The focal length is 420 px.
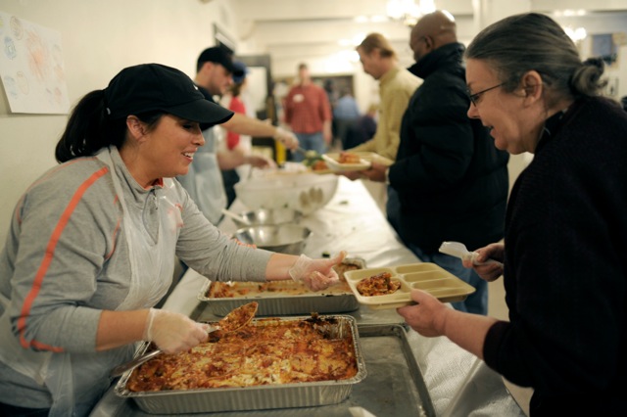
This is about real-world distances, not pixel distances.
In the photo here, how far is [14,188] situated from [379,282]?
4.09 feet

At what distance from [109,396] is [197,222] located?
0.58 metres

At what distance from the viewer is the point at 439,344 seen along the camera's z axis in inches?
50.8

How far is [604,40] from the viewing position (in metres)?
7.64

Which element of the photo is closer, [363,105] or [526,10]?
[526,10]

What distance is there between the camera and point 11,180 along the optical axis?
139 cm

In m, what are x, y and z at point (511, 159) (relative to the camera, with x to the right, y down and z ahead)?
(1.86, -0.46, 3.94)

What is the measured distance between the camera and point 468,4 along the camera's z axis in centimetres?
796

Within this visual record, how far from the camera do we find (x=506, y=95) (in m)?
0.90

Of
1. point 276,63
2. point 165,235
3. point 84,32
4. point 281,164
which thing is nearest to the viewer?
point 165,235

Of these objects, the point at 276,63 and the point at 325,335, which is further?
the point at 276,63

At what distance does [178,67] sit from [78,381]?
3063 mm

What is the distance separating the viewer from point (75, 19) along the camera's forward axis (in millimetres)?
1817

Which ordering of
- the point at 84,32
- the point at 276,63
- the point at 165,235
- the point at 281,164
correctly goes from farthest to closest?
the point at 276,63 > the point at 281,164 > the point at 84,32 > the point at 165,235

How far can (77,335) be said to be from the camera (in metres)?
0.92

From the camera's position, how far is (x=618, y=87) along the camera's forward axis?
5.40 metres

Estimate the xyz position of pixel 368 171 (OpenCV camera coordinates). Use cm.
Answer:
(34, -23, 262)

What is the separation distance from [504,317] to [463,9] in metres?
6.97

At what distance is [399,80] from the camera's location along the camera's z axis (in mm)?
2939

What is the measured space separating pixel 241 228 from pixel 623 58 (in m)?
6.10

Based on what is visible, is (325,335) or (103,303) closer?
(103,303)

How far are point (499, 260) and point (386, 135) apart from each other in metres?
1.95

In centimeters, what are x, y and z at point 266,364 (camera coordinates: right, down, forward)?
(-13, 42, 114)
